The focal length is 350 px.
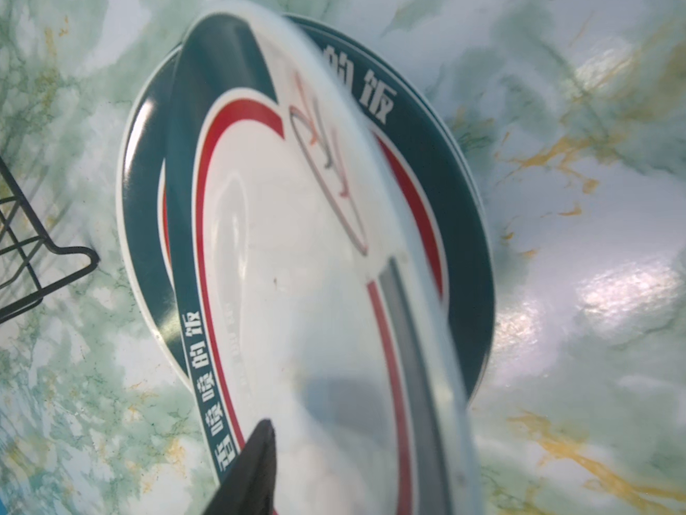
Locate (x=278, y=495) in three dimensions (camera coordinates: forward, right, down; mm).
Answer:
(122, -22, 75)

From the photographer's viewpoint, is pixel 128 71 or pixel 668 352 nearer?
pixel 668 352

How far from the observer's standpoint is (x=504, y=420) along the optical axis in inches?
5.85

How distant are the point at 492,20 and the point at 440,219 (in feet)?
0.196

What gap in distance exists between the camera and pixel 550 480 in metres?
0.149

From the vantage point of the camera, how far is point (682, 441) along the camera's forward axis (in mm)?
123

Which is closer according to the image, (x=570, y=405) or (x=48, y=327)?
(x=570, y=405)

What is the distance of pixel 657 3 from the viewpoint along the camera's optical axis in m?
0.089

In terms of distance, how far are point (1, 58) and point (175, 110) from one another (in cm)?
18.9

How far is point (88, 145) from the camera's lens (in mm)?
204

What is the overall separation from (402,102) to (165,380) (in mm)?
243

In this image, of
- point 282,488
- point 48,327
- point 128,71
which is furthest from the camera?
point 48,327

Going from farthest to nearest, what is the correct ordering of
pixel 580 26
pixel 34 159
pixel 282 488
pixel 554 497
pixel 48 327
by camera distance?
pixel 48 327 > pixel 34 159 > pixel 554 497 > pixel 282 488 > pixel 580 26

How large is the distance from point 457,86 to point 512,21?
0.071 feet

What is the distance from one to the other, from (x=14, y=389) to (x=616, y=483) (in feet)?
1.793

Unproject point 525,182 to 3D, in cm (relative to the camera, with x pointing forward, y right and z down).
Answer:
(11.6, 6.0, -2.3)

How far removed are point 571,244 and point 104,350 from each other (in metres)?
0.317

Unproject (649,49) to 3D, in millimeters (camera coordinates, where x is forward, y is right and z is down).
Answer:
(93, 82, -53)

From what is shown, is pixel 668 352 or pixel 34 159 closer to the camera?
pixel 668 352

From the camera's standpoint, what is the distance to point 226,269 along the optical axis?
5.55 inches

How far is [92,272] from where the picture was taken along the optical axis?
0.247 metres

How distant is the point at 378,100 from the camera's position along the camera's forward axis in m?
0.099

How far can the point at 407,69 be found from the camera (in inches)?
4.67
